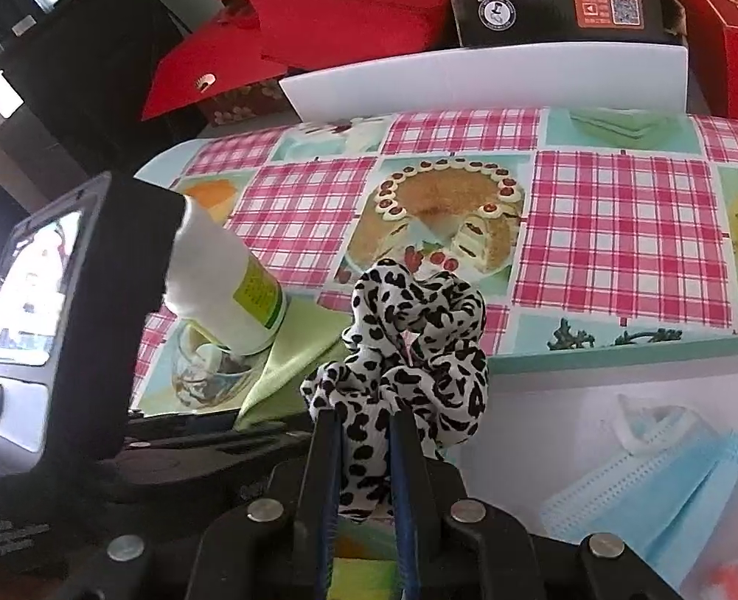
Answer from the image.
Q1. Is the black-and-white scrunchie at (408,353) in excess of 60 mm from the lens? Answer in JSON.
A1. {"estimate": true}

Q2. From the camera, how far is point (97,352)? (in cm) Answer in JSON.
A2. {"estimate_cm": 9.2}

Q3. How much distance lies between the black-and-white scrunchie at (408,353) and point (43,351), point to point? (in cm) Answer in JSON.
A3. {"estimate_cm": 10.4}

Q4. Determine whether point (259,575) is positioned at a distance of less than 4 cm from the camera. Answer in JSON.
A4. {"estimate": false}

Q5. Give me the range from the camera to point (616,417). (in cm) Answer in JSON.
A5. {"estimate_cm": 17.5}

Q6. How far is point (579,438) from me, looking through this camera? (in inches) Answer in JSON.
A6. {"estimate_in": 7.0}

